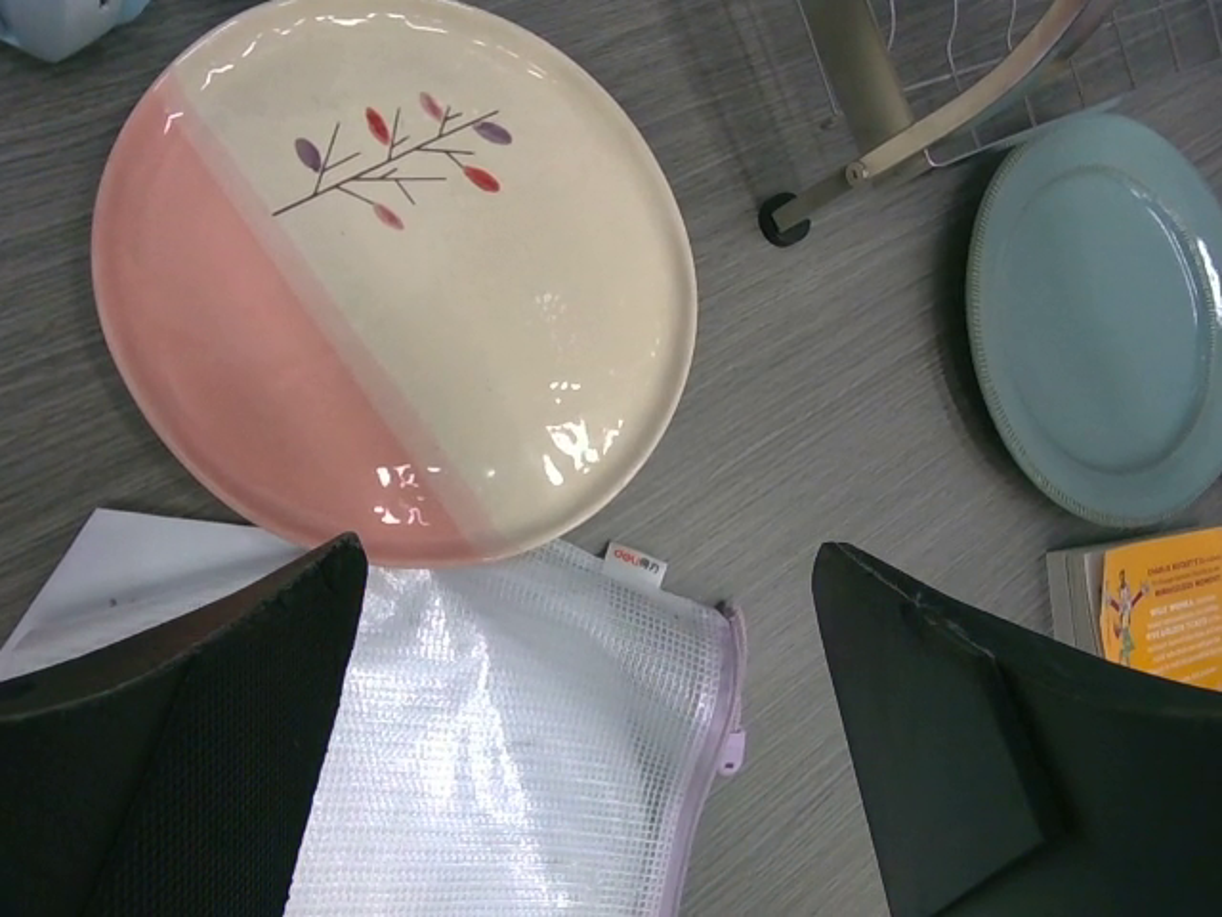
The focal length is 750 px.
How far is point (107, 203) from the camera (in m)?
0.24
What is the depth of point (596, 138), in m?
0.30
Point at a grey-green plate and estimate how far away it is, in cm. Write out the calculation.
Location: (1096, 243)
Edges: (1094, 115), (1094, 520)
Size in the image = 520 - 115 = 405 px
True size: about 21.8 cm
Depth = focal length * true size / size in the image = 750 * 21.8 / 405 = 40.4 cm
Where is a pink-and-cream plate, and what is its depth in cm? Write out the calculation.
Location: (396, 277)
Edges: (94, 282), (694, 282)
Size in the image = 694 - 94 = 600 px
True size: about 21.4 cm
Depth = focal length * true size / size in the image = 750 * 21.4 / 600 = 26.7 cm
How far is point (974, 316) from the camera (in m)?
0.36
